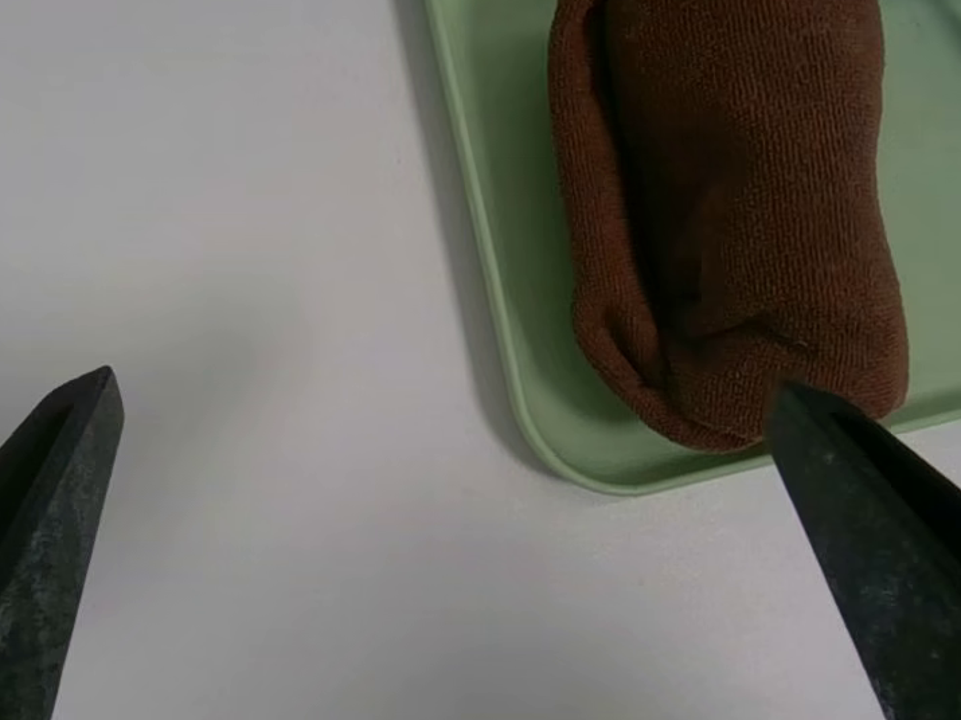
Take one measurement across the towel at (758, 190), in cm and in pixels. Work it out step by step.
Physical size ≈ 7.2 cm
Edges: (565, 205), (876, 181)
Size in pixels = √((876 - 565)² + (205 - 181)²) = 312 px
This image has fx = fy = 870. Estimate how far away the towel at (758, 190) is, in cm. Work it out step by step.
Depth = focal length × physical size / size in pixels = 870 × 7.2 / 312 = 20.1 cm
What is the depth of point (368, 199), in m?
0.253
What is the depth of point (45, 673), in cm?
9.4
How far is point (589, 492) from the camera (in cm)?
26.0
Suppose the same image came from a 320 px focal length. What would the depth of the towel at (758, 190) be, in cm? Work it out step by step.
Depth = focal length × physical size / size in pixels = 320 × 7.2 / 312 = 7.4 cm
